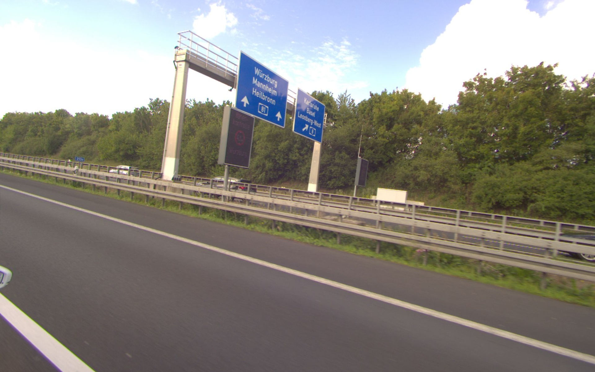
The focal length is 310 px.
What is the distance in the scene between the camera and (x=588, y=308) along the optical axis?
606 centimetres

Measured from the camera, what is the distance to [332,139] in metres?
32.4

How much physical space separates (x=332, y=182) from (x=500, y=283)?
997 inches

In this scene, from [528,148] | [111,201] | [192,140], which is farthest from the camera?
[192,140]

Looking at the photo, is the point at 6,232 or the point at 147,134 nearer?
the point at 6,232

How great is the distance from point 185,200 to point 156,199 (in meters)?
3.83

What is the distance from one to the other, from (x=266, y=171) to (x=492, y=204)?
933 inches

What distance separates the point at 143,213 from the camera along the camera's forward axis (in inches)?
454

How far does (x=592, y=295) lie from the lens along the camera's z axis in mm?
7376

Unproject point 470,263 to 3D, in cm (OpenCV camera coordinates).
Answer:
(536, 207, 954)

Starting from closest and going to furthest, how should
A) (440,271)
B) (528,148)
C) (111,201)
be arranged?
(440,271) → (111,201) → (528,148)

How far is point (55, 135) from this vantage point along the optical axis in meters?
71.6

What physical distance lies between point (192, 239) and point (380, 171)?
28.5 metres

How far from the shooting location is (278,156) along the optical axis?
117 ft

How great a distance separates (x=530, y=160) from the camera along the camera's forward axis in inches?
1014

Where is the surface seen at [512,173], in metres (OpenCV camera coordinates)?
(17.88, -1.68, 25.64)

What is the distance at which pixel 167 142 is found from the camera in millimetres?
16676

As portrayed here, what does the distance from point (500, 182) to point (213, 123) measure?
39192 millimetres

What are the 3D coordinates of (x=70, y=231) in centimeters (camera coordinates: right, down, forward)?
(-508, 80, 680)

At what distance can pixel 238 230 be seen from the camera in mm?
10416

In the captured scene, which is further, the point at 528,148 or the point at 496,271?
the point at 528,148

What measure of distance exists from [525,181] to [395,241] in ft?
72.2

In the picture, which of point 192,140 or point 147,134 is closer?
point 192,140
